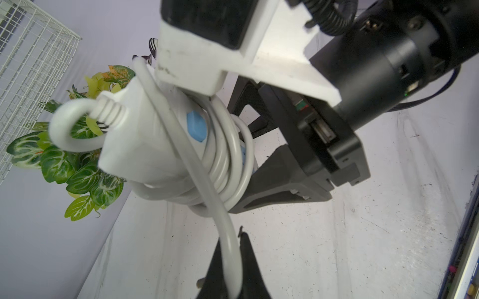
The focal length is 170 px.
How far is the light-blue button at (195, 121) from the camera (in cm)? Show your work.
Actual size ≈ 2.1 cm
Opposite edges: (193, 110), (200, 142)
Size in the image = √((200 - 193)² + (142 - 110)²) = 33 px
Depth = focal length · actual size / size in the image = 170 · 2.1 / 33 = 10.8 cm
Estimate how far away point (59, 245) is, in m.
0.48
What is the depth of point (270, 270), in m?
0.34
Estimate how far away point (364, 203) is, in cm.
31.1
